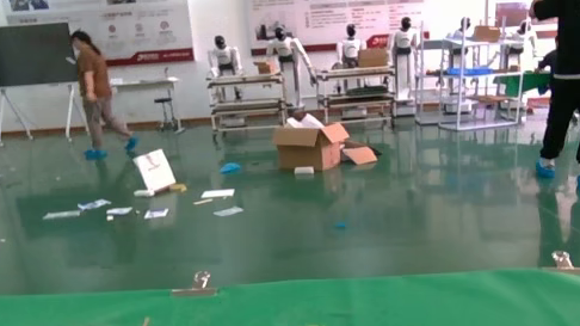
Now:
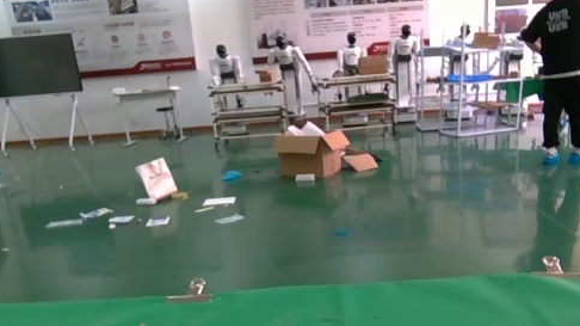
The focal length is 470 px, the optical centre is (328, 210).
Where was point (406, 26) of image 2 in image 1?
[406, 19]
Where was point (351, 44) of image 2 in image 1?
[350, 37]
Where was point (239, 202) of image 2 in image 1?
[237, 194]
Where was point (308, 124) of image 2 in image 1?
[307, 117]
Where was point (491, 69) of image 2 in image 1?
[490, 63]
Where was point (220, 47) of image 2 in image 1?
[218, 38]
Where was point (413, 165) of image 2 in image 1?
[412, 158]
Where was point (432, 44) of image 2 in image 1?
[432, 37]
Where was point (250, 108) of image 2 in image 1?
[248, 99]
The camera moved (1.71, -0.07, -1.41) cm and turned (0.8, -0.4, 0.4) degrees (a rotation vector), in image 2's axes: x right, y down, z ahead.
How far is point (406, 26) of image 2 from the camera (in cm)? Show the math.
Match in image 1: (406, 19)
Lens distortion: small
Corrected for the turn = (406, 19) rotated by (-0.8, 0.4, -0.4) degrees = (408, 26)
Shift in x = 408 − 406 = 2 px, too small to triangulate
Depth ≈ 626.3 cm
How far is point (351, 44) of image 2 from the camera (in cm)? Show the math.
Match in image 1: (350, 37)
Lens distortion: small
Corrected for the turn = (350, 37) rotated by (-0.8, 0.4, -0.4) degrees = (352, 44)
Shift in x = 352 − 351 = 1 px, too small to triangulate
Depth ≈ 633.2 cm
